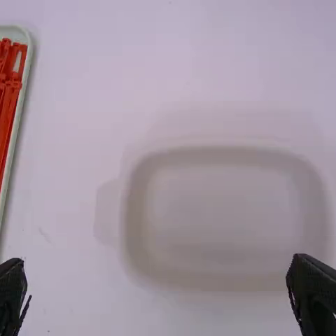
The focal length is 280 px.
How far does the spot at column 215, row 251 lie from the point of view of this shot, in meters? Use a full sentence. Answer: The depth of the spot at column 215, row 251 is 0.281 m.
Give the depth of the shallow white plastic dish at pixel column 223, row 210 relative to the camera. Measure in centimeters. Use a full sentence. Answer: The shallow white plastic dish at pixel column 223, row 210 lies at roughly 28.7 cm from the camera.
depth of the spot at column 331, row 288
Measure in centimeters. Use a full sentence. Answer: In camera coordinates, the spot at column 331, row 288 has a depth of 7.4 cm.
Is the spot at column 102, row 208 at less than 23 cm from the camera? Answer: No
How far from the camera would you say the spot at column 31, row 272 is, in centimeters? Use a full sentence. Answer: The distance between the lens and the spot at column 31, row 272 is 29.4 cm.
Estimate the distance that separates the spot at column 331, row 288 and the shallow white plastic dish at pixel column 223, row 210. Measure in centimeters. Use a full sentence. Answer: The 3D distance between the spot at column 331, row 288 and the shallow white plastic dish at pixel column 223, row 210 comes to 21.4 cm.
